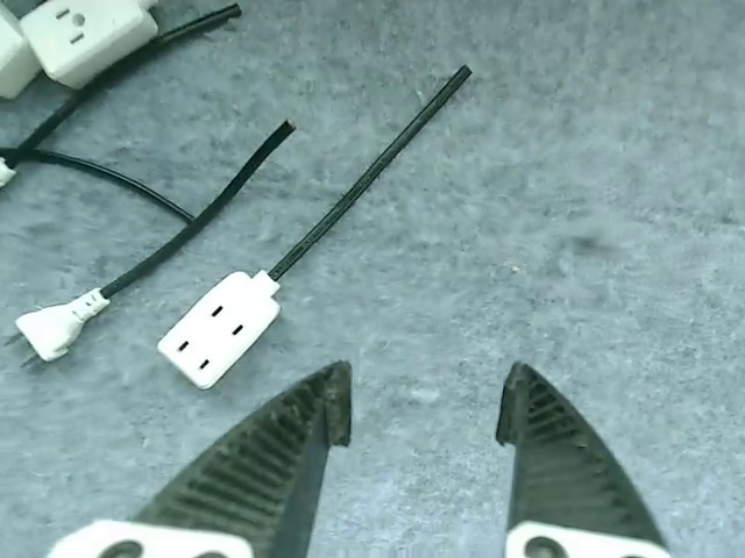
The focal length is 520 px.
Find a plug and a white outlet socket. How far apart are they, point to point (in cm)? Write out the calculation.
Plug: at (52, 324), depth ≈ 23.9 cm
White outlet socket: at (218, 330), depth ≈ 22.8 cm
Difference in the image plane ≈ 7.8 cm
Depth difference = 23.9 − 22.8 = 1.1 cm
Straight-line distance = √(difference in the image plane² + depth difference²) = √(7.8² + 1.1²) = 7.9 cm
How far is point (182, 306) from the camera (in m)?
0.248
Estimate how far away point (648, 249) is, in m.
0.241
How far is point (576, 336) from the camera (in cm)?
24.3
